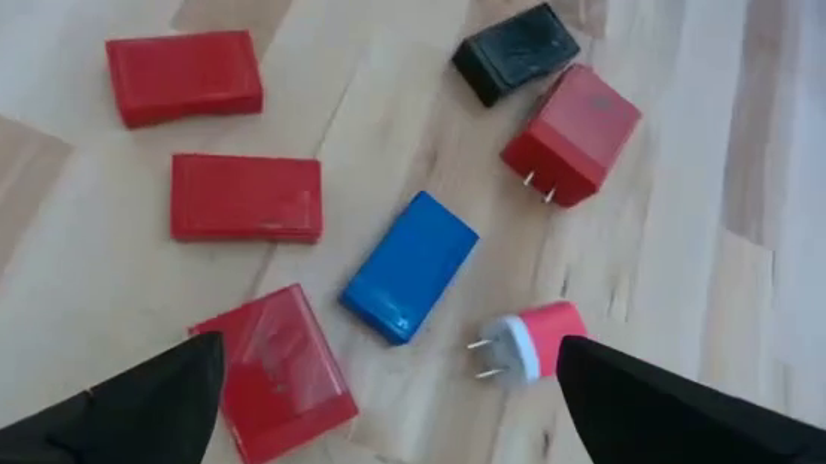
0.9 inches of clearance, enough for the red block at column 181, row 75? No.
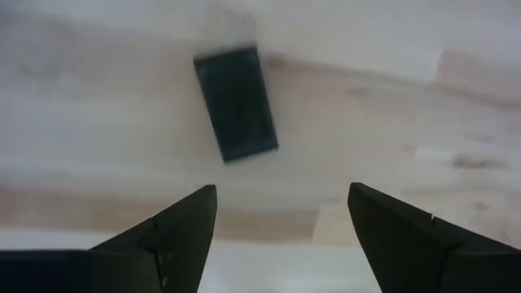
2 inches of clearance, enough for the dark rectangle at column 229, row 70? Yes.
